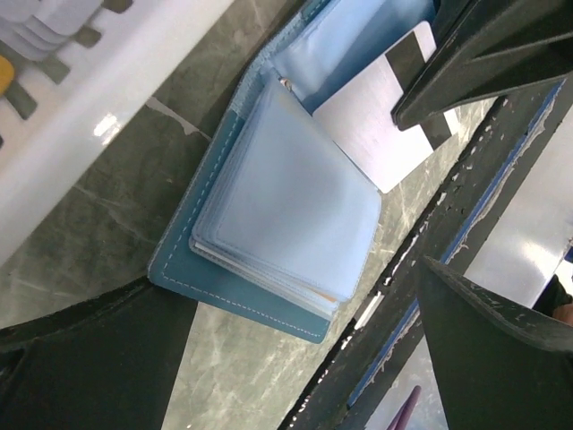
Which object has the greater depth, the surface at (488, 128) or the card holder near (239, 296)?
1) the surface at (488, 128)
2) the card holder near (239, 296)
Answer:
1
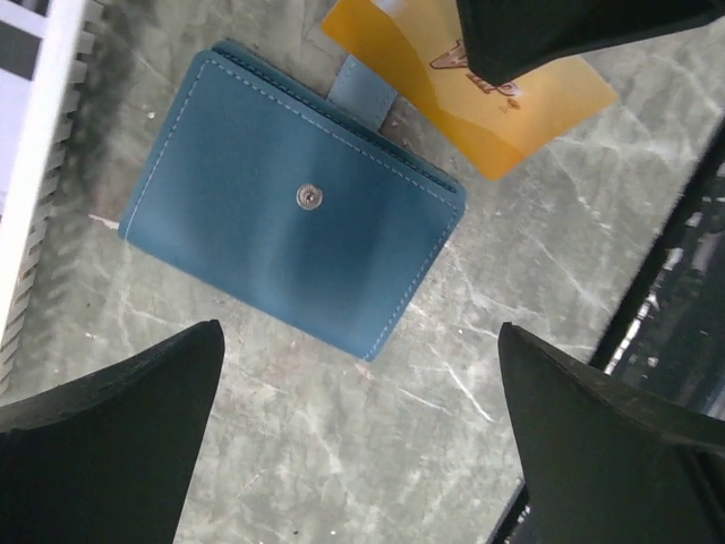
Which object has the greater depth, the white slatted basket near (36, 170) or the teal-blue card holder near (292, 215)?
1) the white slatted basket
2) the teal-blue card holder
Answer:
2
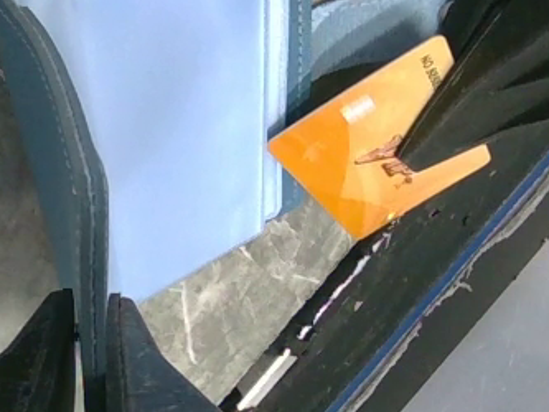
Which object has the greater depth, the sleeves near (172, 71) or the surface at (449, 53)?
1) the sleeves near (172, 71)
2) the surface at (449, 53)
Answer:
2
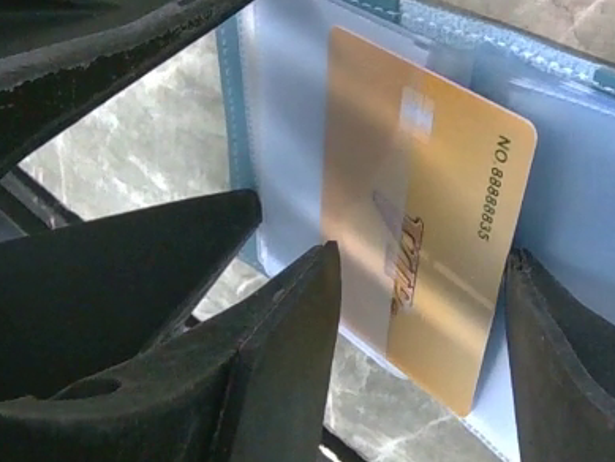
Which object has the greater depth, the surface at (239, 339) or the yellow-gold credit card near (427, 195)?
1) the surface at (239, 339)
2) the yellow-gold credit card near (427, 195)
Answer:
2
